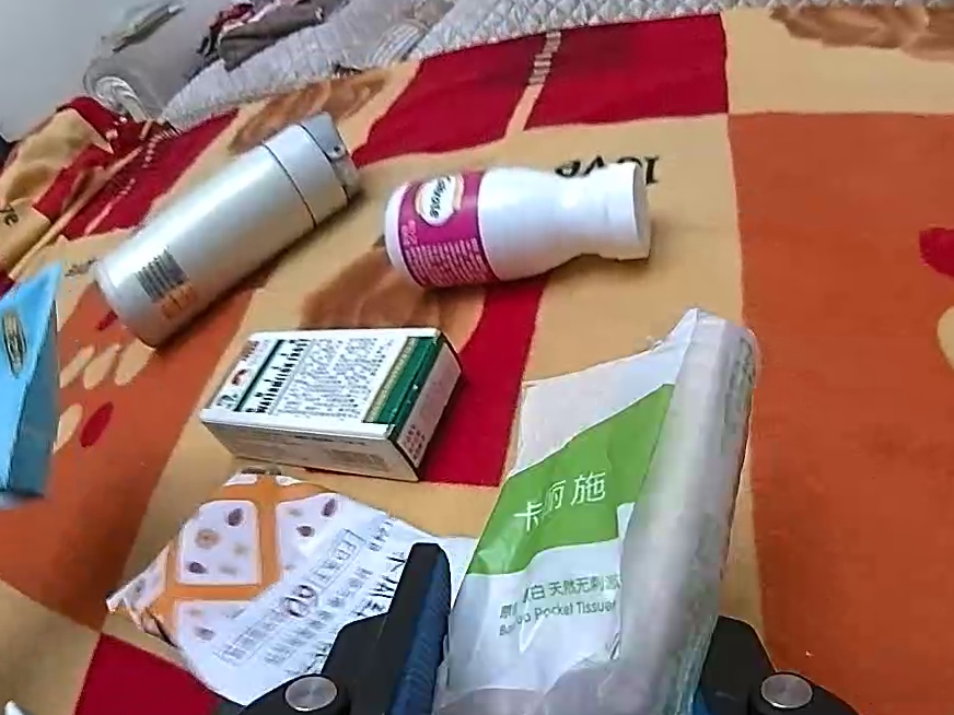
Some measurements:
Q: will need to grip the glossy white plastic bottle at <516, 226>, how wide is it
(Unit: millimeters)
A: Roughly 47 mm.
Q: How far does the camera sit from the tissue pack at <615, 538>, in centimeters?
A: The tissue pack at <615, 538> sits about 9.2 cm away.
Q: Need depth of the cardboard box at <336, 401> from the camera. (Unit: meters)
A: It's roughly 0.240 m from the lens.
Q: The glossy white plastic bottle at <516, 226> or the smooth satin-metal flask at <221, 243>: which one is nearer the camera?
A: The glossy white plastic bottle, I think.
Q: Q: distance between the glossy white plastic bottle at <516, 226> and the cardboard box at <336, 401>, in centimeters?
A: Somewhere around 9.9 cm.
